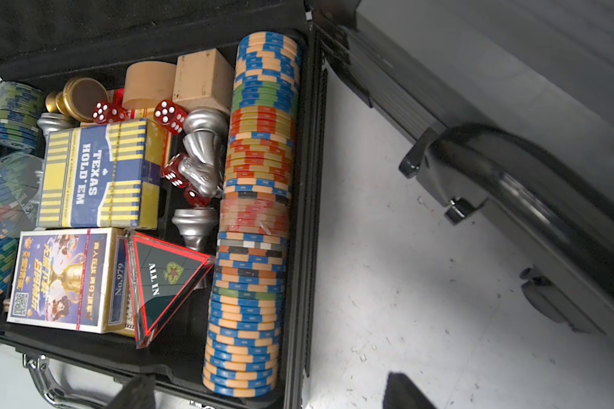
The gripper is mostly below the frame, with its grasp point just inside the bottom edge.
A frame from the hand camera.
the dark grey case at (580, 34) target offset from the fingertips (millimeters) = right by 82, up by 86, forward by 38
